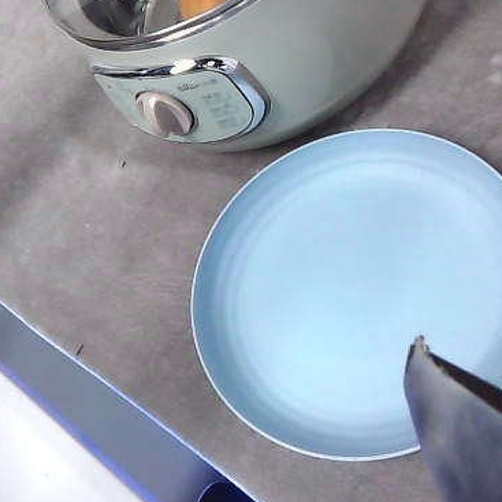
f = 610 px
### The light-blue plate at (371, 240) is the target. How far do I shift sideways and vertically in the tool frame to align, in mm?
right by 110 millimeters; down by 63 millimeters

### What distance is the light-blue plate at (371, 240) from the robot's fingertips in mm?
approximately 269 millimeters

